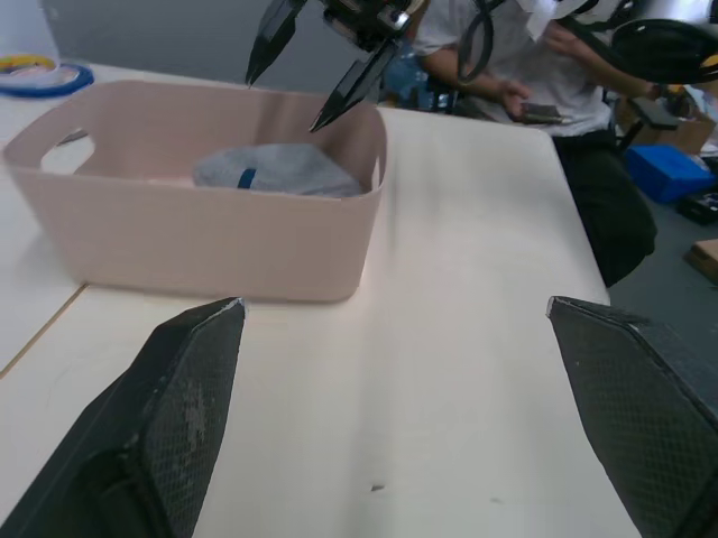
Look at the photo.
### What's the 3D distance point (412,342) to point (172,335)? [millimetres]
248 millimetres

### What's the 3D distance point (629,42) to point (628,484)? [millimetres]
360 millimetres

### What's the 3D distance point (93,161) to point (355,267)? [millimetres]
234 millimetres

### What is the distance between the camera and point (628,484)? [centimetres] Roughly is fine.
7 centimetres

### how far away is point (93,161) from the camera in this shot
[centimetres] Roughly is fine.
35 centimetres

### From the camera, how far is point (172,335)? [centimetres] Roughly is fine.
7 centimetres

